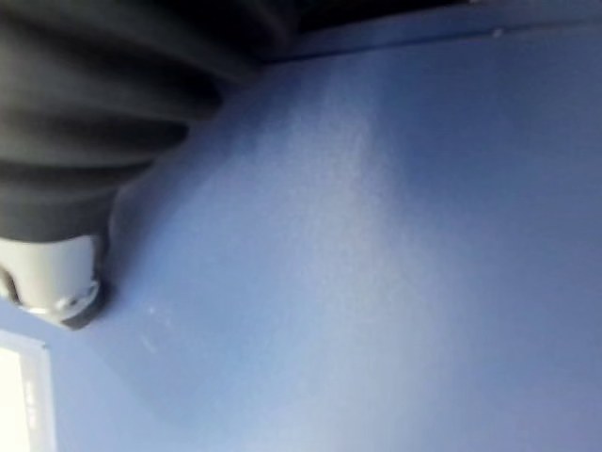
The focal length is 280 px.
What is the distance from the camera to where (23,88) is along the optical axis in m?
0.093

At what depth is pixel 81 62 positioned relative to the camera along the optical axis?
0.094 meters

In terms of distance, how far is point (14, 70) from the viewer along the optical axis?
0.087 metres
